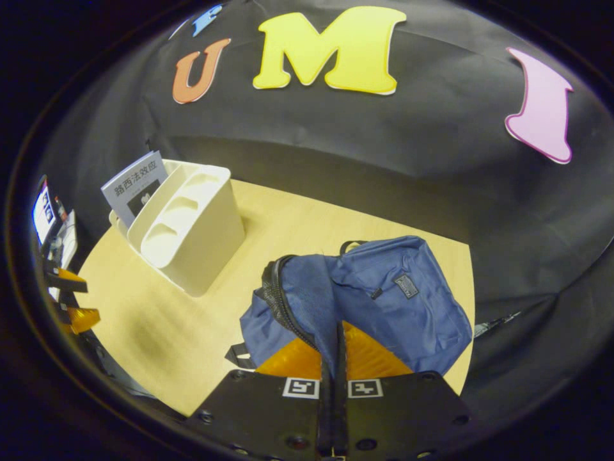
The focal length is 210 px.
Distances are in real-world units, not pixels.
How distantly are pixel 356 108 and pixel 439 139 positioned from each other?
183mm

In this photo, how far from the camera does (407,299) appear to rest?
32.1 cm

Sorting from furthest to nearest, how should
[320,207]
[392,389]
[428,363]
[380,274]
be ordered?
[320,207], [380,274], [428,363], [392,389]

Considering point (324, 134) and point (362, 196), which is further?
point (362, 196)

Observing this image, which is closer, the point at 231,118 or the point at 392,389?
the point at 392,389

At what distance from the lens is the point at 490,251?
0.41m

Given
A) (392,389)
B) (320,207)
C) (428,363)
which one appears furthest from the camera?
(320,207)

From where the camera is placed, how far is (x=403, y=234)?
511mm

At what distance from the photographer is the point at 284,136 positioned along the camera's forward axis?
0.49 meters

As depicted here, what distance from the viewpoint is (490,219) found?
370 millimetres

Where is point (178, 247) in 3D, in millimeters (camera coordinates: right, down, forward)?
(-212, 25, 299)

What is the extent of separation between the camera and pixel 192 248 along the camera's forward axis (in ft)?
1.10

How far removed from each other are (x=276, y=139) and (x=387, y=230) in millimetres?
397

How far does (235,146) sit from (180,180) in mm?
217

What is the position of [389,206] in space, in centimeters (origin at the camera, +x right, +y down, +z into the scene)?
(21.0, -7.5, 51.3)

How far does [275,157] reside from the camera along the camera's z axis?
551mm

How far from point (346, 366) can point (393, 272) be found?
0.31 m

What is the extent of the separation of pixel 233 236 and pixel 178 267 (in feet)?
0.56

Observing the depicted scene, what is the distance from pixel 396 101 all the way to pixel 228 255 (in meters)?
0.52

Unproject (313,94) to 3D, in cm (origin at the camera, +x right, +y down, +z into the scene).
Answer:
(0.3, -34.5, 37.9)

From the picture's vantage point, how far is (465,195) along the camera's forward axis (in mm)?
376

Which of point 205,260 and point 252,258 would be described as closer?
point 205,260

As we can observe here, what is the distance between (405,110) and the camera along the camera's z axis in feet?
1.06
